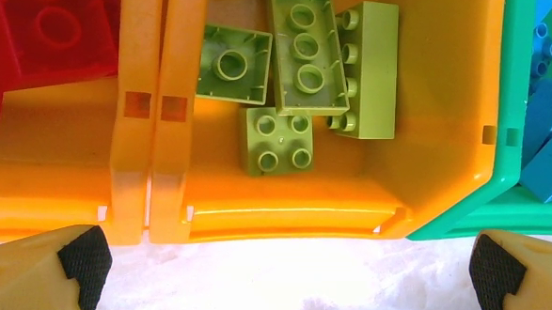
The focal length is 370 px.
The green bin @ x=510, y=70 lies at roughly 14 cm from the camera.
The left-right offset of the green bin @ x=510, y=70 with respect to the end effector is 8 cm to the right.
To point right at the green bin @ x=510, y=70, the image-frame shift for the gripper is up.
